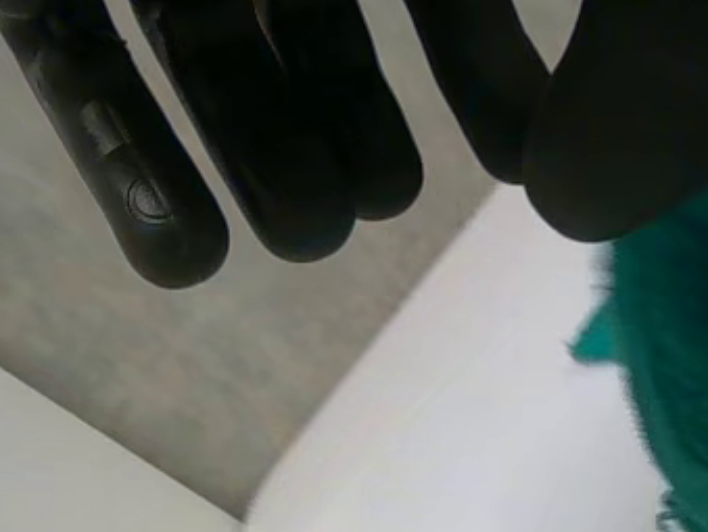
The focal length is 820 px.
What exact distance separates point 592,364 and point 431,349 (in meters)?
0.209

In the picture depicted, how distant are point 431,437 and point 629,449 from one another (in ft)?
0.589

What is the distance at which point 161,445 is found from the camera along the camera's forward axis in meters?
0.710

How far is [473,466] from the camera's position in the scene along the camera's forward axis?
16.48 inches

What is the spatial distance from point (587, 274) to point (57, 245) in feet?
1.404

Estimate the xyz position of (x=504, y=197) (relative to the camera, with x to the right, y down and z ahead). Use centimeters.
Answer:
(12.4, -5.7, 67.0)

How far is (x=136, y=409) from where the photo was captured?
70.3cm

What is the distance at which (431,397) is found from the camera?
527mm

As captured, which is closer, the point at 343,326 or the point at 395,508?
the point at 395,508

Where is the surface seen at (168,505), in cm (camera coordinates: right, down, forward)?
(-14.6, 19.0, 65.2)

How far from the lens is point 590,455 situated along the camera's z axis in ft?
1.117

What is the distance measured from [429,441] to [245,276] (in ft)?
0.880

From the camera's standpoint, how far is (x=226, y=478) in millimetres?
722

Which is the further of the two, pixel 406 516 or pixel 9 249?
pixel 9 249

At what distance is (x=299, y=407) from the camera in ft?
2.365

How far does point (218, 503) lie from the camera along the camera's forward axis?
72.2 cm

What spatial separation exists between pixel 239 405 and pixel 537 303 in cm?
32.6

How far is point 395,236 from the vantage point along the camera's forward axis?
70.4 centimetres

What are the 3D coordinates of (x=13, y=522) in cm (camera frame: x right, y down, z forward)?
(-20.9, 15.8, 51.1)

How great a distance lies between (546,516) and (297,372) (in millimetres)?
397
